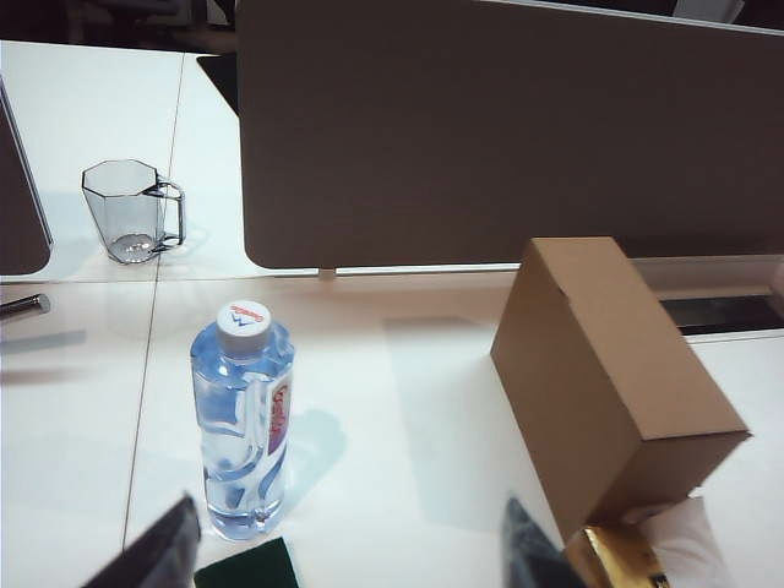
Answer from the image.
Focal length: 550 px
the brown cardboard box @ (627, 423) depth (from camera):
41cm
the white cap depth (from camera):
33cm
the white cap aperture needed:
3cm
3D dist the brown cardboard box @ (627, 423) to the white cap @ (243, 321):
28cm
